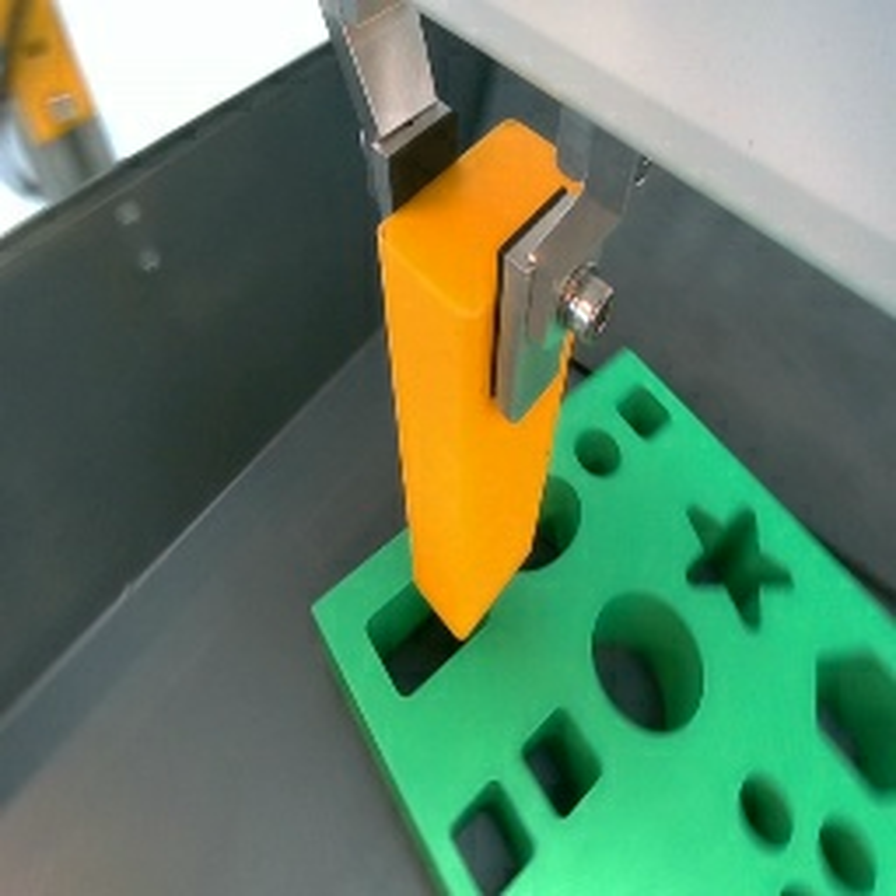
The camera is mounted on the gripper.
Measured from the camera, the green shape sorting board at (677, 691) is 27.6 cm away.
